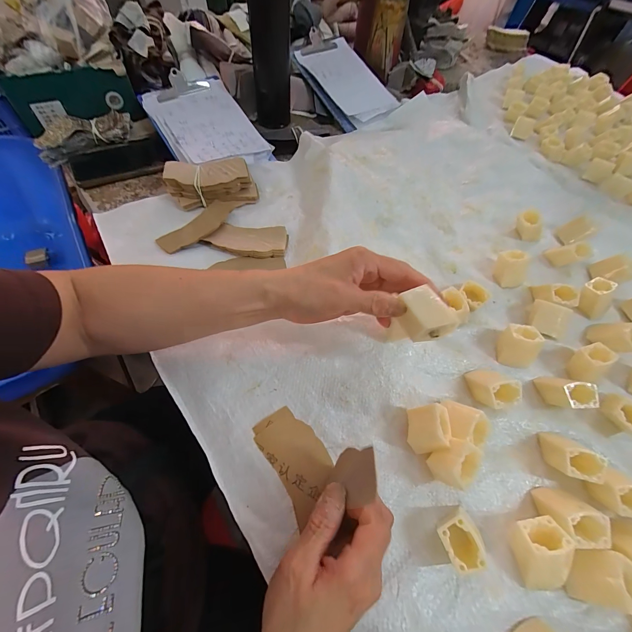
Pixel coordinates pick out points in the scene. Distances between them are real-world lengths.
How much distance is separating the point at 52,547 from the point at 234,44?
0.770m

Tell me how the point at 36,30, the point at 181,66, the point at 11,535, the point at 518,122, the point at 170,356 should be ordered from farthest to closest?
the point at 518,122 → the point at 181,66 → the point at 36,30 → the point at 170,356 → the point at 11,535

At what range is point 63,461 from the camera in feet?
0.660

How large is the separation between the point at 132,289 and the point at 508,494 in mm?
383

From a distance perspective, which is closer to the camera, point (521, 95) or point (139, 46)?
point (139, 46)

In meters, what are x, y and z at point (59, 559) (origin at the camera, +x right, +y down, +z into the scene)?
(-0.162, 0.154, 0.189)

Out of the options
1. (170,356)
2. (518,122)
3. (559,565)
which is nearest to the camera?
(559,565)

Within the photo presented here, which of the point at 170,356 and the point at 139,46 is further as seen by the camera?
the point at 139,46

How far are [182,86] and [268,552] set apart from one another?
0.675m

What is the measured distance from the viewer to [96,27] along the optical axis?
47.8cm

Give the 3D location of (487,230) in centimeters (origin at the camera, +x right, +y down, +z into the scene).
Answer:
(27.4, -13.6, 47.7)

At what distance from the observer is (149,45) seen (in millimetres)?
479

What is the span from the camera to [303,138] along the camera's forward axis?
0.519 meters

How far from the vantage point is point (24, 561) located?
169 mm

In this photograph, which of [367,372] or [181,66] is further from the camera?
[181,66]

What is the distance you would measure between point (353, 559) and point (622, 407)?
1.044ft

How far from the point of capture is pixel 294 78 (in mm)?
599

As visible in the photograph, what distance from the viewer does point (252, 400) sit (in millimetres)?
301

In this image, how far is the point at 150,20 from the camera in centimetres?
48.7

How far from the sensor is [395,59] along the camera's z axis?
734 mm

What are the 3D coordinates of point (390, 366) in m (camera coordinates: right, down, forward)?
(0.077, 0.053, 0.311)

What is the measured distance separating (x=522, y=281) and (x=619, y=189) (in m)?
0.368

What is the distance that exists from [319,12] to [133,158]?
0.525 metres
